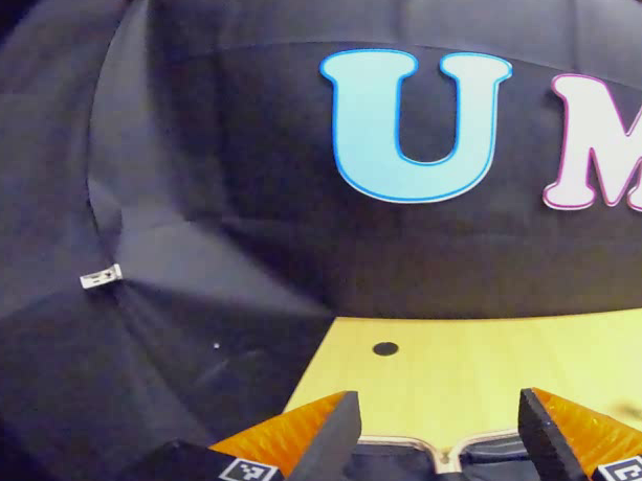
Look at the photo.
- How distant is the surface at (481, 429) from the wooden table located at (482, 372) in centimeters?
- 15.7 centimetres
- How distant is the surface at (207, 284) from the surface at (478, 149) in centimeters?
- 59.4 centimetres
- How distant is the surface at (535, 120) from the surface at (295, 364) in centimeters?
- 78.8 centimetres
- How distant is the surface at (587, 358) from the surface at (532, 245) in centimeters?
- 29.3 centimetres
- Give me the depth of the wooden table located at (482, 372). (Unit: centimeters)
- 51.2 centimetres
